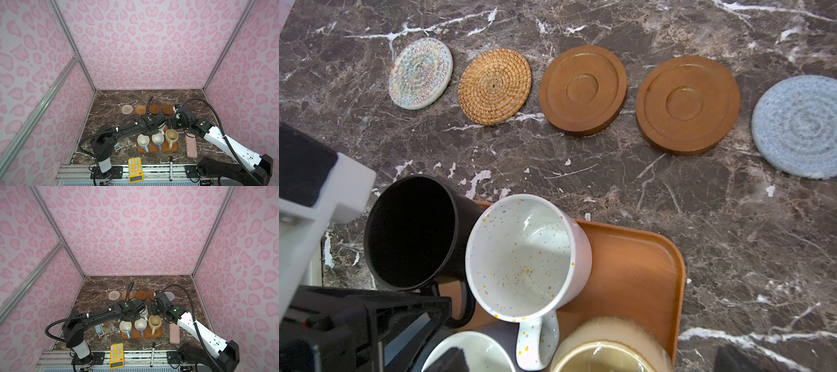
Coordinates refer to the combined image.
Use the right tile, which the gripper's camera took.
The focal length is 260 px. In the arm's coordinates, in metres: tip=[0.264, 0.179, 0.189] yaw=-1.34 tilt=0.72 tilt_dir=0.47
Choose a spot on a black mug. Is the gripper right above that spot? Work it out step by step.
Black mug: pixel (409, 230)
Where the gripper would land: (616, 316)
Error right in the image ~ -0.195 m
Error up in the image ~ 0.070 m
Image right, in the arm's axes = (cos(yaw), sin(yaw)) = (cos(-1.34), sin(-1.34)) = (0.229, -0.973)
Image up, in the arm's axes = (-sin(yaw), cos(yaw)) = (0.973, 0.229)
Move = error right * image right + error up * image up = -0.195 * (0.229, -0.973) + 0.070 * (0.973, 0.229) = (0.023, 0.206) m
New position = tip + move = (0.264, 0.179) + (0.023, 0.206) = (0.287, 0.385) m
Distance to move = sqrt(0.023**2 + 0.206**2) = 0.207 m
Lined up (within 0.02 m)? 0.207 >= 0.02, so no
